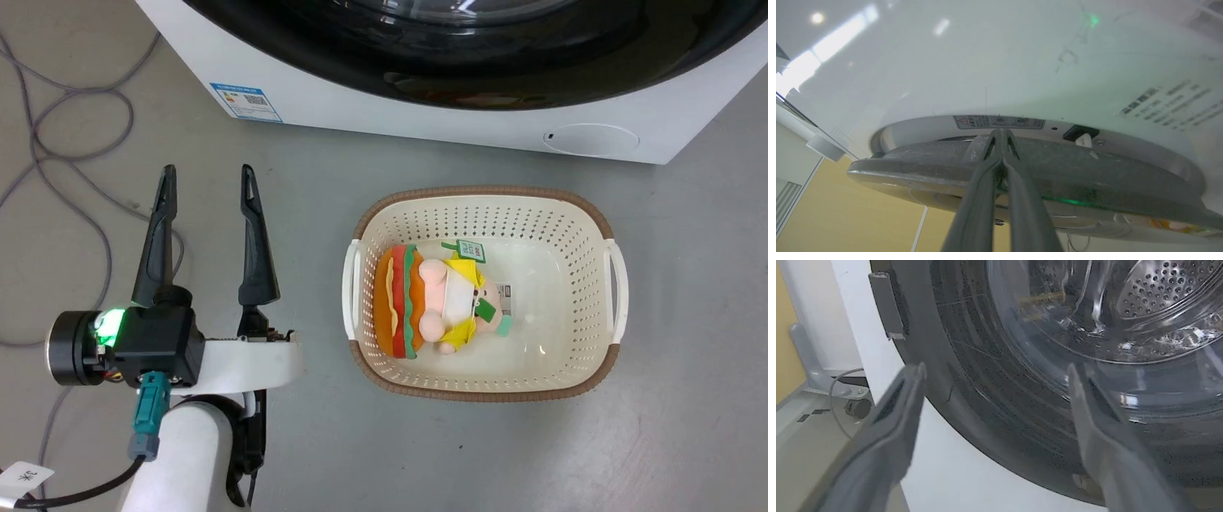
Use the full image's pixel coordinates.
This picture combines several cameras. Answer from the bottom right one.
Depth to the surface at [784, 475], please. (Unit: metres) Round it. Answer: 0.84 metres.
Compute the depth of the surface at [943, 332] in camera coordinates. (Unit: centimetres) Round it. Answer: 32 centimetres.
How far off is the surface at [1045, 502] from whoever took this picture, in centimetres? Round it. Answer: 45 centimetres.
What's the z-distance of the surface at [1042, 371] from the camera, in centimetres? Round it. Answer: 37 centimetres.
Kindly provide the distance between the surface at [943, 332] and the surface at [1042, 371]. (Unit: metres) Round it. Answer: 0.11 metres.
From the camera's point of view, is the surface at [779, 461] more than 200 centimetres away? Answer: Nope.
